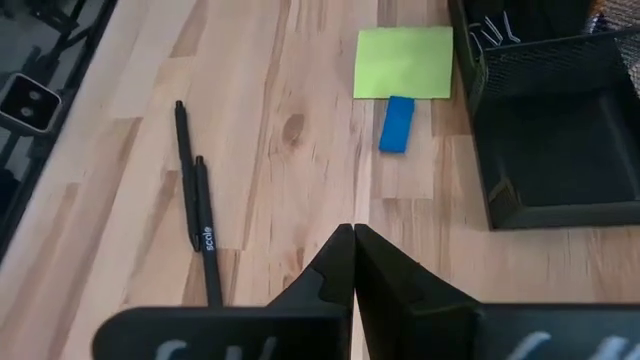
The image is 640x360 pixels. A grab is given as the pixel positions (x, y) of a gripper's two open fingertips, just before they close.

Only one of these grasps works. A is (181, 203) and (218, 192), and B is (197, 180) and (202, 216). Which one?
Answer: A

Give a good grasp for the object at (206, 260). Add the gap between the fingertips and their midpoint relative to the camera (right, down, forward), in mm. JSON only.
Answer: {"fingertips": [[175, 196], [222, 178]], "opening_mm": 42, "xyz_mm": [-102, 4, 263]}

